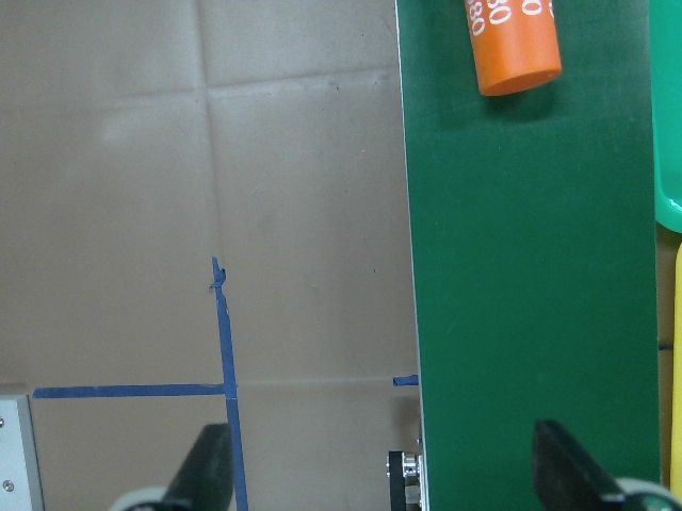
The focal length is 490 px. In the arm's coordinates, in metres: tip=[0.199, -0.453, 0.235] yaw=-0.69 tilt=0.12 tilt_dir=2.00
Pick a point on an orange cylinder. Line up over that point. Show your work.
Orange cylinder: at (513, 32)
Going straight down, the gripper lands at: (392, 316)
Error right in the image ~ 0.069 m
Error up in the image ~ 0.172 m
Image right, in the arm's axes = (cos(yaw), sin(yaw)) = (cos(-0.69), sin(-0.69)) = (0.771, -0.637)
Image up, in the arm's axes = (-sin(yaw), cos(yaw)) = (0.637, 0.771)
Move = error right * image right + error up * image up = 0.069 * (0.771, -0.637) + 0.172 * (0.637, 0.771) = (0.163, 0.089) m
Goal = tip + move = (0.199, -0.453) + (0.163, 0.089) = (0.362, -0.364) m
Distance to move = sqrt(0.163**2 + 0.089**2) = 0.186 m
Already lined up (within 0.02 m)? 0.186 >= 0.02, so no
